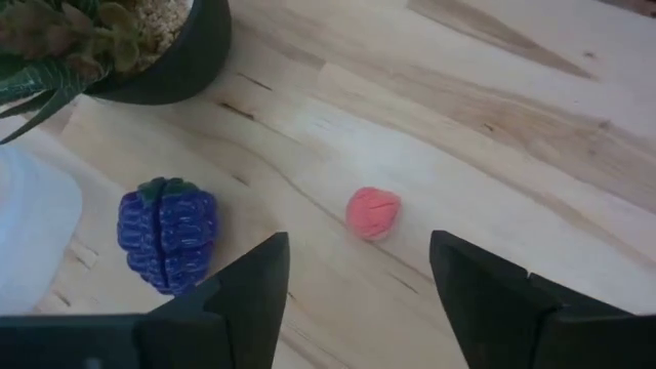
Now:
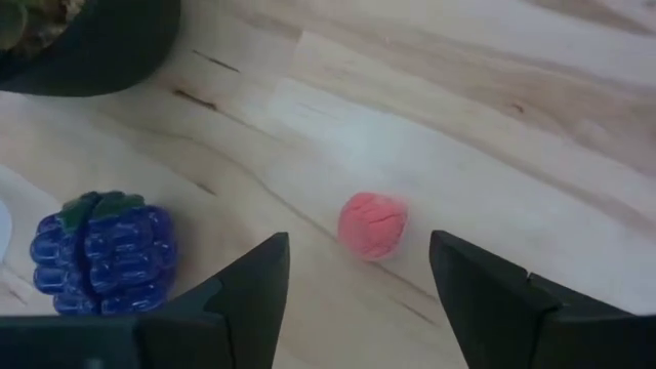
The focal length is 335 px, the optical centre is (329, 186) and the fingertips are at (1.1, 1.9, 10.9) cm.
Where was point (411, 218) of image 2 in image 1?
[402, 207]
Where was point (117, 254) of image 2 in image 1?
[179, 224]
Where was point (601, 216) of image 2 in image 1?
[551, 215]
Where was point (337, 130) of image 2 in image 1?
[349, 139]
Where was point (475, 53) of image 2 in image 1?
[457, 85]
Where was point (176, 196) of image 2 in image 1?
[217, 185]
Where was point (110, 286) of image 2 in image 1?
[172, 247]
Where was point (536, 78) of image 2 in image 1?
[503, 106]
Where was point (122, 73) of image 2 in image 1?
[185, 88]
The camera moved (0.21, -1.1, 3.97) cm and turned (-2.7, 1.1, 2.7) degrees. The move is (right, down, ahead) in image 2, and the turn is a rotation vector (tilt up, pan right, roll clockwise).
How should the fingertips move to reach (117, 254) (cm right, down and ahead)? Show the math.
Match in image 1: (179, 224)
Lens distortion: small
Corrected for the turn = (179, 224) rotated by (2.7, -1.1, -2.7) degrees = (174, 216)
Shift in x = 174 - 117 = 57 px
Pixels from centre = 174 - 329 = -155 px
Depth = (focal length × move right - pixels from centre × move ahead) / shift = (335 × 0.21 - (-155) × 3.97) / 57 = (70.35 - (-615.35)) / 57 = 685.7 / 57 = 12.0 cm
Right of the camera = (x - centre x) × depth / focal length = (117 - 329) × 12.0 / 335 = -7.6 cm
Down from the camera = (y - centre y) × depth / focal length = (254 - 186) × 12.0 / 335 = 2.4 cm
From the fingertips = (right, down, depth) - fingertips = (-7.6, 2.4, 12.0) - (1.1, 1.9, 10.9) = (-8.7, 0.5, 1.1) cm
Is that point where the fingertips would close? no
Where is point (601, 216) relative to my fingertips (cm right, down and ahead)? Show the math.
Match in image 1: (551, 215)
Lens distortion: small
Corrected for the turn = (551, 215) rotated by (2.7, -1.1, -2.7) degrees = (542, 189)
Shift in x = 542 - 601 = -59 px
Pixels from centre = 542 - 329 = 213 px
Depth = (focal length × move right - pixels from centre × move ahead) / shift = (335 × 0.21 - 213 × 3.97) / (-59) = (70.35 - 845.61) / (-59) = -775.26 / (-59) = 13.1 cm
Right of the camera ≈ 10.8 cm
Down from the camera ≈ 1.2 cm
From the fingertips = (right, down, depth) - fingertips = (10.8, 1.2, 13.1) - (1.1, 1.9, 10.9) = (9.7, -0.7, 2.2) cm
Is that point where the fingertips would close? no
